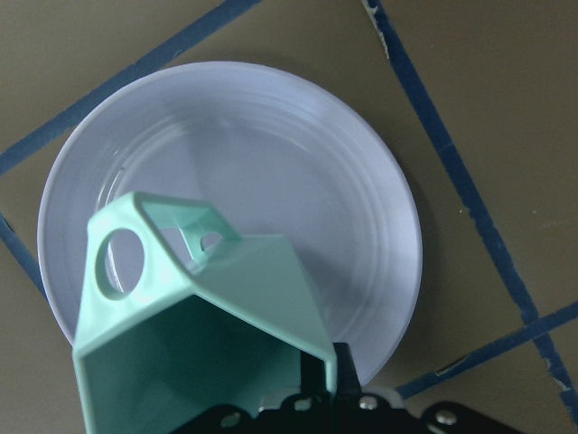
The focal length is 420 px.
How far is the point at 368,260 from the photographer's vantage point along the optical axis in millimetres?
233

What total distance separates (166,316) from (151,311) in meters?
0.055

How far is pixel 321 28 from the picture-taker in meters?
0.215

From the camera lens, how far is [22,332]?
0.858 ft

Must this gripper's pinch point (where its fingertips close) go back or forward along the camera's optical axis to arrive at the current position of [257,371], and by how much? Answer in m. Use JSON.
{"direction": "forward", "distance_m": 0.041}

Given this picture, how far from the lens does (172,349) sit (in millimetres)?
185

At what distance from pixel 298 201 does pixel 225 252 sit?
6.0cm

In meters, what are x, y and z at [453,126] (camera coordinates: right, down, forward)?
(0.086, -0.049, 0.222)

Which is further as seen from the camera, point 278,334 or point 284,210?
point 284,210

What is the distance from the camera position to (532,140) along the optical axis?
222 millimetres

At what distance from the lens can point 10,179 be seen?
24.0cm

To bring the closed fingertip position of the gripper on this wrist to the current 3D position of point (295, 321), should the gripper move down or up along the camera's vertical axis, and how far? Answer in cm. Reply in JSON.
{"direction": "up", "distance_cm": 2.2}

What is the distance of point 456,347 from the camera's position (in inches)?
9.86

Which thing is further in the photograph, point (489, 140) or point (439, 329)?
point (439, 329)

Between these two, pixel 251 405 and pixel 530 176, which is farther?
pixel 530 176

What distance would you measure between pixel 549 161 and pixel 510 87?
0.045m

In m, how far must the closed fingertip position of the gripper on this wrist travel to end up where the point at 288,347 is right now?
0.048

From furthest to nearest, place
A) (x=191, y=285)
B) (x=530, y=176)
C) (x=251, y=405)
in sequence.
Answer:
(x=530, y=176) > (x=251, y=405) > (x=191, y=285)

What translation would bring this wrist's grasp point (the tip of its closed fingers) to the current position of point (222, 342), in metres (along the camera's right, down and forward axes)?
(-0.048, 0.006, 0.056)

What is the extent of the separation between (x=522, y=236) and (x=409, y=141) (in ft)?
0.275

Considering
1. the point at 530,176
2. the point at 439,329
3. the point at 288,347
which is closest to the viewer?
the point at 288,347

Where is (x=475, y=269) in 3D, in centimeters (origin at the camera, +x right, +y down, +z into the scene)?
(10.5, 2.9, 23.9)

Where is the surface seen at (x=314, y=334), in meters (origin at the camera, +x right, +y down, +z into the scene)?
(0.008, 0.040, 0.143)

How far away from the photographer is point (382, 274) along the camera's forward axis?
230 millimetres

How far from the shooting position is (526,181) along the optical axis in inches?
8.94

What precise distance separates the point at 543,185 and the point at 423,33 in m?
0.105

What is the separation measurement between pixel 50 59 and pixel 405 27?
0.188 m
